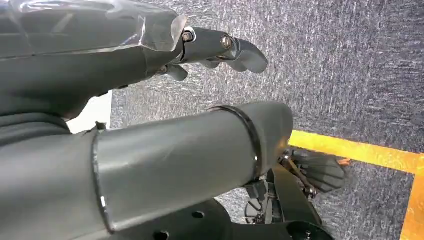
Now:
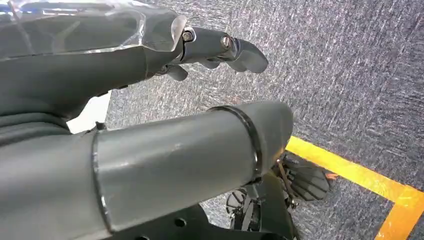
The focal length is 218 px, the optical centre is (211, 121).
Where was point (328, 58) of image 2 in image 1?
[312, 49]
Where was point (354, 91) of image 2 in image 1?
[344, 74]
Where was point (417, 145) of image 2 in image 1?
[420, 111]
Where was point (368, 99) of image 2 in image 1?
[359, 78]
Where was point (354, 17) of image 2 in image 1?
[326, 6]
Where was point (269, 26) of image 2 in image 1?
[249, 32]
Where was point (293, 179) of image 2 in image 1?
[306, 173]
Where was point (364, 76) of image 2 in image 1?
[350, 57]
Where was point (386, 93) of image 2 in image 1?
[375, 68]
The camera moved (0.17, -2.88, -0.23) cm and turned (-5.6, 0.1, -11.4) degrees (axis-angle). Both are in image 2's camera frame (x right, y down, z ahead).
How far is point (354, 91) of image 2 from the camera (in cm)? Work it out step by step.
Same point in image 1: (344, 74)
Lens distortion: small
Corrected for the turn = (344, 74) rotated by (5.6, -0.1, 11.4) degrees = (355, 79)
Parallax in y = 79 − 91 = -12 px
Pixels from centre = 79 − 121 = -42 px
Depth = (focal length × move down − pixels from centre × move ahead) / parallax = (218 × (-2.88) − (-42) × (-0.23)) / (-12) = (-627.84 − 9.66) / (-12) = -637.5 / (-12) = 53.1 cm
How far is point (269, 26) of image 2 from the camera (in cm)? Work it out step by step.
Same point in image 1: (249, 32)
Lens distortion: small
Corrected for the turn = (249, 32) rotated by (5.6, -0.1, 11.4) degrees = (270, 16)
Parallax in y = 16 − 26 = -10 px
Pixels from centre = 16 − 121 = -105 px
Depth = (focal length × move down − pixels from centre × move ahead) / parallax = (218 × (-2.88) − (-105) × (-0.23)) / (-10) = (-627.84 − 24.15) / (-10) = -651.99 / (-10) = 65.2 cm
